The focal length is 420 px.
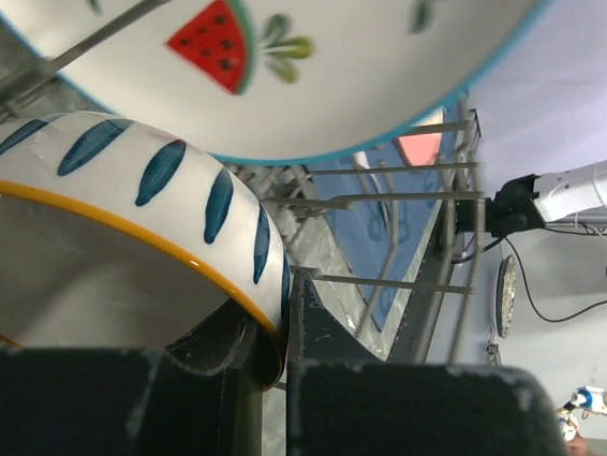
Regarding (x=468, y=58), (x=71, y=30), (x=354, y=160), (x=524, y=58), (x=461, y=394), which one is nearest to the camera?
(x=461, y=394)

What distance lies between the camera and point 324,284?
41.2cm

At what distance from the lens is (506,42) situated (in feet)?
0.363

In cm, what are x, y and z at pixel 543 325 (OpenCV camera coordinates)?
(73.5, 29.9, 127.9)

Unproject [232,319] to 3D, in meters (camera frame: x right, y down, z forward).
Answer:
(-0.017, 0.021, 0.098)

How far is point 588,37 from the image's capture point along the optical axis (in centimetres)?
73.6

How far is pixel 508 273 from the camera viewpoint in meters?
1.053

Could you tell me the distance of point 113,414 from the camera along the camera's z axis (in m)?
0.031

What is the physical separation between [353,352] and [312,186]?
1.035 feet

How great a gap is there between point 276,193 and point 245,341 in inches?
10.56

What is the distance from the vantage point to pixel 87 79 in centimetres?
16.6

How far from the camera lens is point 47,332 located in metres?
0.155

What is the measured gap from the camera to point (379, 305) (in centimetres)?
51.0

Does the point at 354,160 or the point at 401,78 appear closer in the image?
the point at 401,78

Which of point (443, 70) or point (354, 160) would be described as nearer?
point (443, 70)

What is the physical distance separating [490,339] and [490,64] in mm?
1066

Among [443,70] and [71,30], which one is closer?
[443,70]

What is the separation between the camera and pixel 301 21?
138 mm

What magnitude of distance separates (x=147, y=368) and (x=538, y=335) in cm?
151.5

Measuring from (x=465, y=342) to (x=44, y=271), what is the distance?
33.33 inches

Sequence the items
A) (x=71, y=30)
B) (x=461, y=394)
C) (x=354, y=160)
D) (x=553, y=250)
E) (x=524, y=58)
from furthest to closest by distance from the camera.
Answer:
(x=553, y=250) > (x=524, y=58) > (x=354, y=160) > (x=71, y=30) > (x=461, y=394)

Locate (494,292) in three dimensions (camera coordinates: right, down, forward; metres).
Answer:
(0.462, 0.155, 1.011)

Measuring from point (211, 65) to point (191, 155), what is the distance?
68mm
